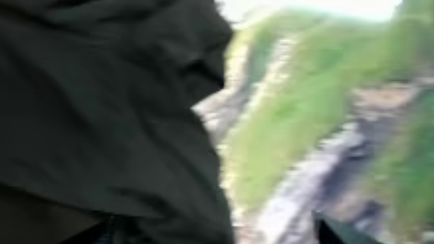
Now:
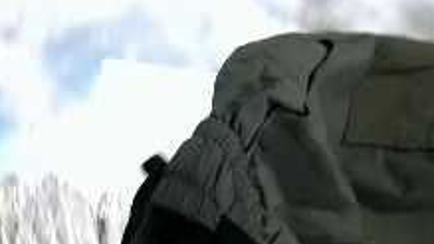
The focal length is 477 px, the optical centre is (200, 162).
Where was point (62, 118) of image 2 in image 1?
out of view
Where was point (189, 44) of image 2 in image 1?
out of view
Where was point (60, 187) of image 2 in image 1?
out of view
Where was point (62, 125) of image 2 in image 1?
out of view
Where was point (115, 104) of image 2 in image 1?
out of view
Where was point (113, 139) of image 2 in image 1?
out of view
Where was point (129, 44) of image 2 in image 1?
out of view
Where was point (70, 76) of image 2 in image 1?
out of view
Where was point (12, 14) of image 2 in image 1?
out of view
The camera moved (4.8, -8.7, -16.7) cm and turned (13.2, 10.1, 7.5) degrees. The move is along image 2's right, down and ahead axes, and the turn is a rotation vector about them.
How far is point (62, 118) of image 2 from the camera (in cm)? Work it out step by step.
In image 1: out of view, so can't triangulate
Depth ≈ 43.1 cm
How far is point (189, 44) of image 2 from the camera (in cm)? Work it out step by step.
In image 1: out of view, so can't triangulate
Depth ≈ 48.5 cm
